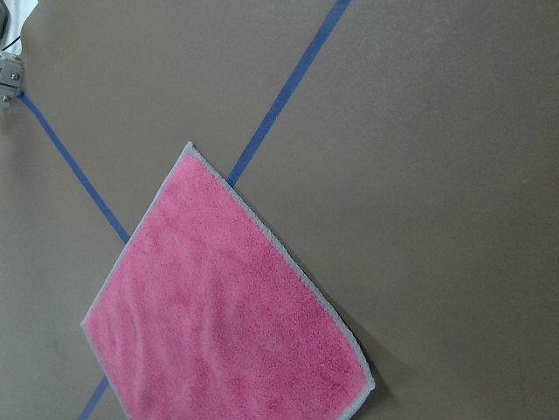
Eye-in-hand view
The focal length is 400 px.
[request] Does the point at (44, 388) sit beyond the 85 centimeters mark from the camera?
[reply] No
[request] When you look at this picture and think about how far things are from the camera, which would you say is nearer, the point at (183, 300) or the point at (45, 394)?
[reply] The point at (183, 300)
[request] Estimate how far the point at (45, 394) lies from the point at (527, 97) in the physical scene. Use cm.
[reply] 55.3 centimeters
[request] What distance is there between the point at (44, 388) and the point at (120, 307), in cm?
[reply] 18.1 centimeters
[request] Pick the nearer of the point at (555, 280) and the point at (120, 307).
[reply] The point at (555, 280)
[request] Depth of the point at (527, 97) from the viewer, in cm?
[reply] 21.7 centimeters
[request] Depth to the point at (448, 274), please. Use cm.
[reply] 23.6 centimeters
